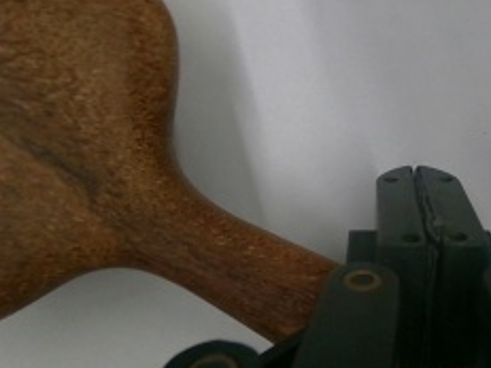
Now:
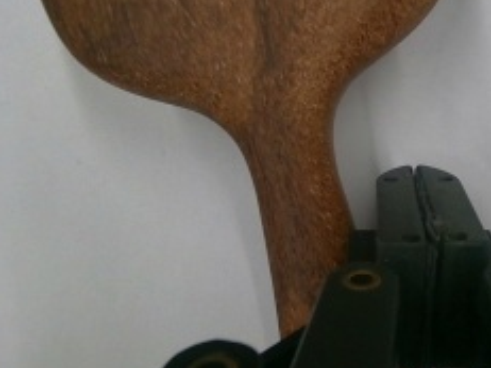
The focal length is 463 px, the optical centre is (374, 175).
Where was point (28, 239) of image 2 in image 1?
out of view
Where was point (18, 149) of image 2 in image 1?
out of view
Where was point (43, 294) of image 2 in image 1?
out of view
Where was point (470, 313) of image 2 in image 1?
on the gripper
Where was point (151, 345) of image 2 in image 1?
out of view
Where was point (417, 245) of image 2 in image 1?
on the gripper
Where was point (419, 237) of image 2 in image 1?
on the gripper
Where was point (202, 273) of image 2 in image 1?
out of view
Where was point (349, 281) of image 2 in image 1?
on the gripper
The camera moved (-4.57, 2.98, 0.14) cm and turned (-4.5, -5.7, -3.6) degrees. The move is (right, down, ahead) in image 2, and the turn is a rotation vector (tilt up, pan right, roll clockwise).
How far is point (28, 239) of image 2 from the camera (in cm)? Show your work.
Match in image 1: out of view, so can't triangulate
Depth: about 11.7 cm
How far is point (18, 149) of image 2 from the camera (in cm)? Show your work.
Match in image 1: out of view, so can't triangulate
Depth: about 11.8 cm
